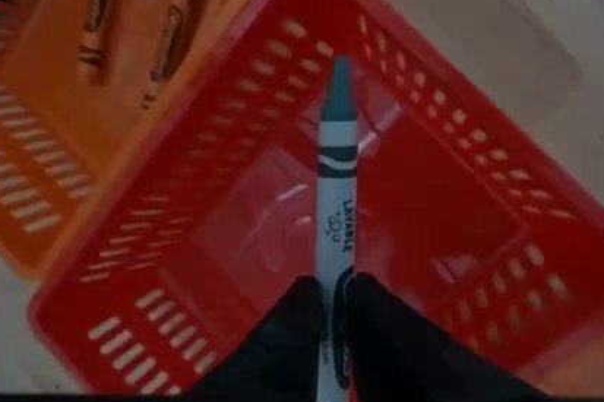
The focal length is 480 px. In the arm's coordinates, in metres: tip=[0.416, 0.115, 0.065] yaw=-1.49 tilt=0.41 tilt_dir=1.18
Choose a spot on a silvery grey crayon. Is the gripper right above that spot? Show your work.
Silvery grey crayon: at (334, 195)
Spot straight below the gripper: (389, 232)
Gap right in the picture ≈ 0.002 m
Gap up in the picture ≈ 0.023 m
Picture right, in the arm's axes = (cos(yaw), sin(yaw)) = (cos(-1.49), sin(-1.49)) = (0.081, -0.997)
Picture up, in the arm's axes = (-sin(yaw), cos(yaw)) = (0.997, 0.081)
Move = gap right * picture right + gap up * picture up = 0.002 * (0.081, -0.997) + 0.023 * (0.997, 0.081) = (0.023, 0.000) m
New position = tip + move = (0.416, 0.115) + (0.023, 0.000) = (0.439, 0.115) m
Length of the move = sqrt(0.023^2 + 0.000^2) = 0.023 m
Lined up (within 0.02 m)? 0.023 >= 0.02, so no
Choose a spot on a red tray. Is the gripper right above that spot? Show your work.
Red tray: at (506, 222)
Spot straight below the gripper: (389, 232)
Gap right in the picture ≈ 0.039 m
Gap up in the picture ≈ 0.006 m
Picture right, in the arm's axes = (cos(yaw), sin(yaw)) = (cos(-1.49), sin(-1.49)) = (0.081, -0.997)
Picture up, in the arm's axes = (-sin(yaw), cos(yaw)) = (0.997, 0.081)
Move = gap right * picture right + gap up * picture up = 0.039 * (0.081, -0.997) + 0.006 * (0.997, 0.081) = (0.009, -0.038) m
New position = tip + move = (0.416, 0.115) + (0.009, -0.038) = (0.425, 0.077) m
Length of the move = sqrt(0.009^2 + (-0.038)^2) = 0.039 m
Lined up (within 0.02 m)? 0.039 >= 0.02, so no
